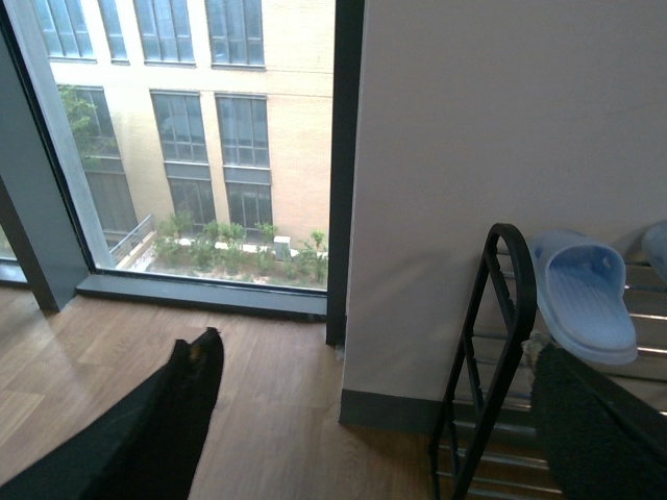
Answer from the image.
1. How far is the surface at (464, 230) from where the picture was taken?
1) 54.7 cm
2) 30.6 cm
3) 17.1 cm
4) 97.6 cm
1
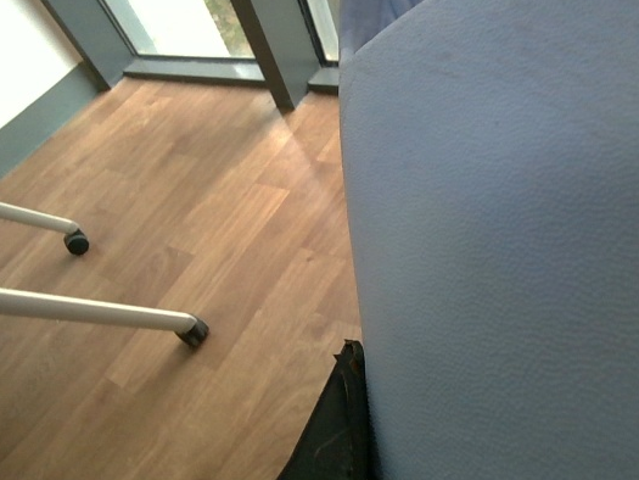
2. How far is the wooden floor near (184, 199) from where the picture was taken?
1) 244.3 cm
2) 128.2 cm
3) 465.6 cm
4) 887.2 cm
2
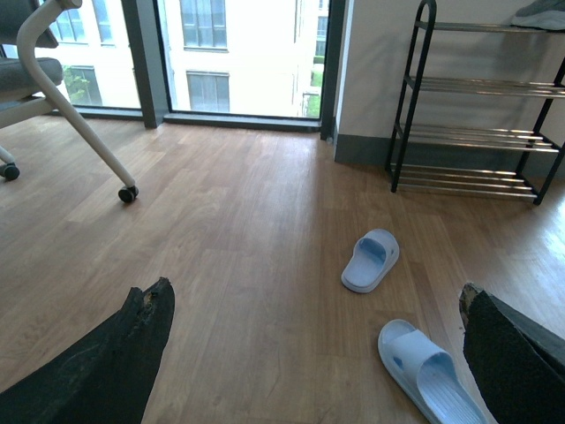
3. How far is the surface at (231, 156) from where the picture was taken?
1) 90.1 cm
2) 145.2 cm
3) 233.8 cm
2
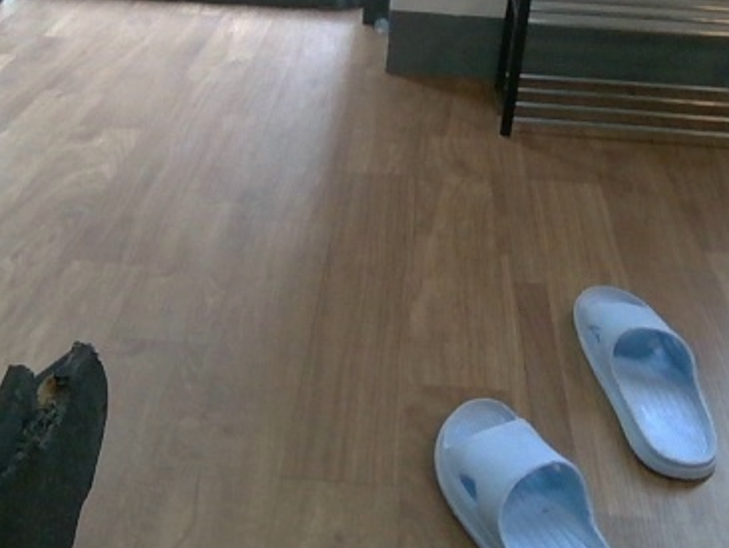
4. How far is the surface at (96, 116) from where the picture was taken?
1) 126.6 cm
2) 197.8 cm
1
